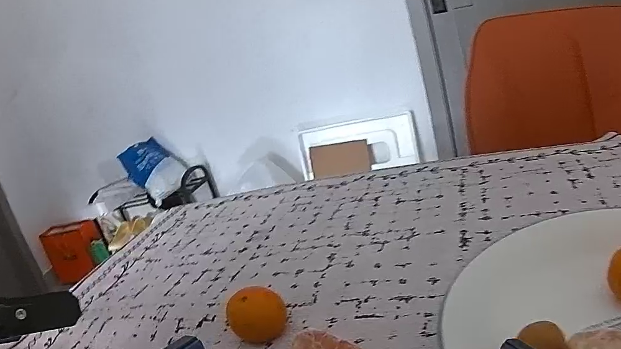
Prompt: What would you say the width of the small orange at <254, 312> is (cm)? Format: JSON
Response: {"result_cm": 4}

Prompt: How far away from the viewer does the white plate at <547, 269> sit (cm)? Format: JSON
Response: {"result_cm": 27}

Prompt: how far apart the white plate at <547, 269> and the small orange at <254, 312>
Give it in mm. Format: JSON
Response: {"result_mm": 193}

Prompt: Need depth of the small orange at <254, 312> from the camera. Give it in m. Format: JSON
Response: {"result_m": 0.30}

